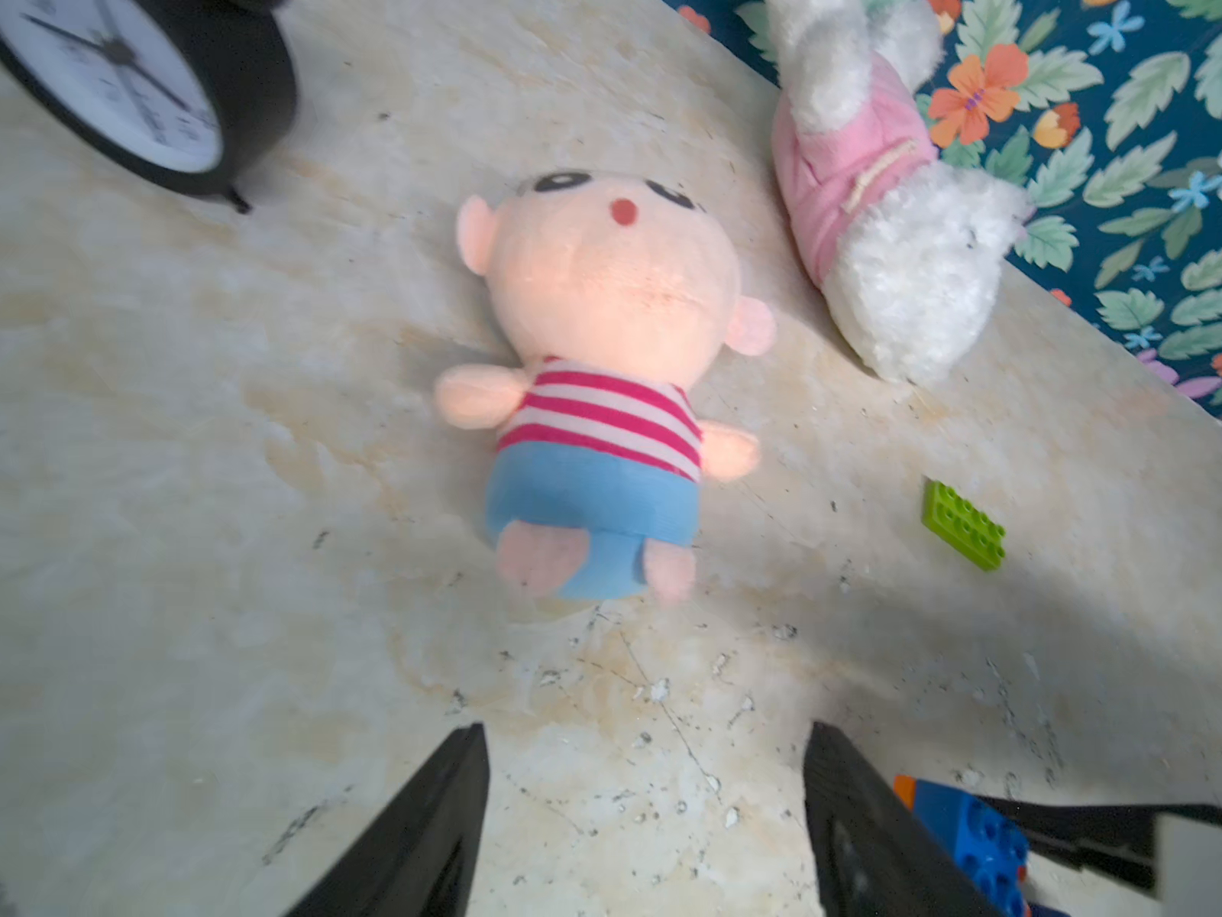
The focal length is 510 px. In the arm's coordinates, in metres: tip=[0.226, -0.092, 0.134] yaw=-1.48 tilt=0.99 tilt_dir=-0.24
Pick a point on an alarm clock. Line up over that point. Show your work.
Alarm clock: pixel (167, 81)
Where the gripper would land: (511, 737)
Error right in the image ≈ -0.152 m
Error up in the image ≈ 0.195 m
Image right, in the arm's axes = (cos(yaw), sin(yaw)) = (cos(-1.48), sin(-1.48)) = (0.091, -0.996)
Image up, in the arm's axes = (-sin(yaw), cos(yaw)) = (0.996, 0.091)
Move = error right * image right + error up * image up = -0.152 * (0.091, -0.996) + 0.195 * (0.996, 0.091) = (0.180, 0.169) m
Target = tip + move = (0.226, -0.092) + (0.180, 0.169) = (0.406, 0.077) m
Distance to move = sqrt(0.180^2 + 0.169^2) = 0.247 m
Already lined up (within 0.02 m)? 0.247 >= 0.02, so no
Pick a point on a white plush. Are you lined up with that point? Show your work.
White plush: pixel (910, 288)
Where the gripper would land: (511, 737)
Error right in the image ≈ 0.179 m
Error up in the image ≈ 0.209 m
Image right, in the arm's axes = (cos(yaw), sin(yaw)) = (cos(-1.48), sin(-1.48)) = (0.091, -0.996)
Image up, in the arm's axes = (-sin(yaw), cos(yaw)) = (0.996, 0.091)
Move = error right * image right + error up * image up = 0.179 * (0.091, -0.996) + 0.209 * (0.996, 0.091) = (0.224, -0.159) m
Target = tip + move = (0.226, -0.092) + (0.224, -0.159) = (0.450, -0.251) m
Distance to move = sqrt(0.224^2 + (-0.159)^2) = 0.275 m
Lined up (within 0.02 m)? 0.275 >= 0.02, so no
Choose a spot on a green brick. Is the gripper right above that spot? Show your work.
Green brick: pixel (951, 517)
Where the gripper would land: (511, 737)
Error right in the image ≈ 0.267 m
Error up in the image ≈ 0.116 m
Image right, in the arm's axes = (cos(yaw), sin(yaw)) = (cos(-1.48), sin(-1.48)) = (0.091, -0.996)
Image up, in the arm's axes = (-sin(yaw), cos(yaw)) = (0.996, 0.091)
Move = error right * image right + error up * image up = 0.267 * (0.091, -0.996) + 0.116 * (0.996, 0.091) = (0.140, -0.255) m
Target = tip + move = (0.226, -0.092) + (0.140, -0.255) = (0.366, -0.347) m
Distance to move = sqrt(0.140^2 + (-0.255)^2) = 0.291 m
Lined up (within 0.02 m)? 0.291 >= 0.02, so no
